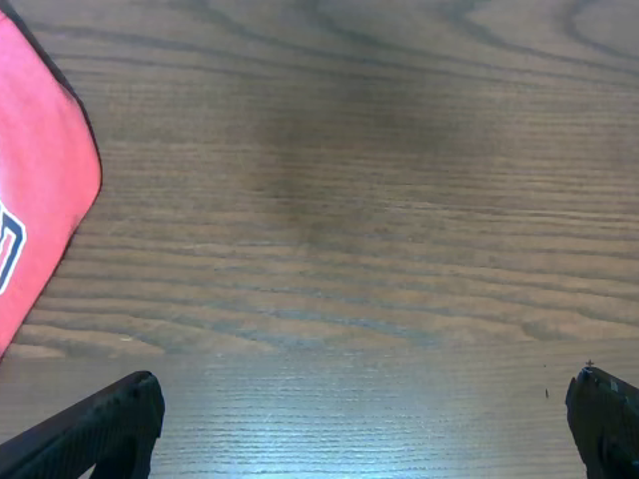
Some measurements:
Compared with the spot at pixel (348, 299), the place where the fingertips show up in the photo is lower.
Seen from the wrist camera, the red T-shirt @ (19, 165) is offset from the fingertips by 21.6 cm left.
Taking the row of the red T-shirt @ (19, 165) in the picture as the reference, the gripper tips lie below it.
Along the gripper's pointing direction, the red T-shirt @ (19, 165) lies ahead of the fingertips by 18.9 cm.
